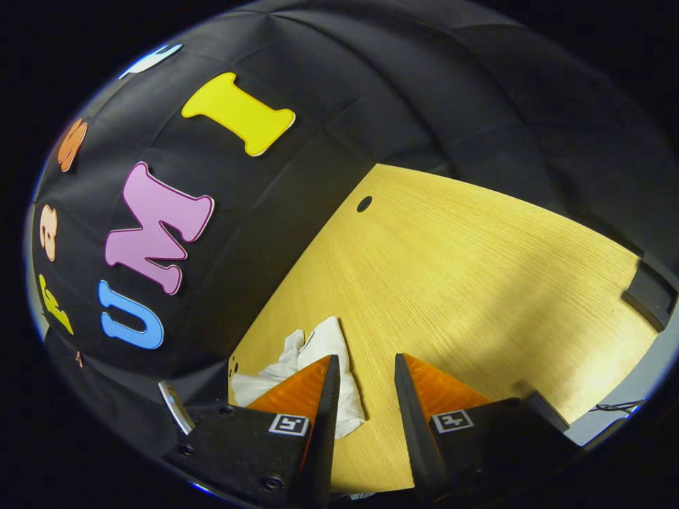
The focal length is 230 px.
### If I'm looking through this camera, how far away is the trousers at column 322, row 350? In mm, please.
The camera is separated from the trousers at column 322, row 350 by 372 mm.

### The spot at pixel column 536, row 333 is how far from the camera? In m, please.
Relative to the camera, the spot at pixel column 536, row 333 sits at a depth of 0.143 m.

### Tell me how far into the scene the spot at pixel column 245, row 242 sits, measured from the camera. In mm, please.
The spot at pixel column 245, row 242 lies at roughly 625 mm from the camera.

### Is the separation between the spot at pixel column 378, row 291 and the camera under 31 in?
yes

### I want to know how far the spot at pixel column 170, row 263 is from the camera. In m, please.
Seen from the camera, the spot at pixel column 170, row 263 lies at a depth of 0.546 m.

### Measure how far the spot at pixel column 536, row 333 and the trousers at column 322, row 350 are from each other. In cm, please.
Between the spot at pixel column 536, row 333 and the trousers at column 322, row 350, the distance is 33.6 cm.

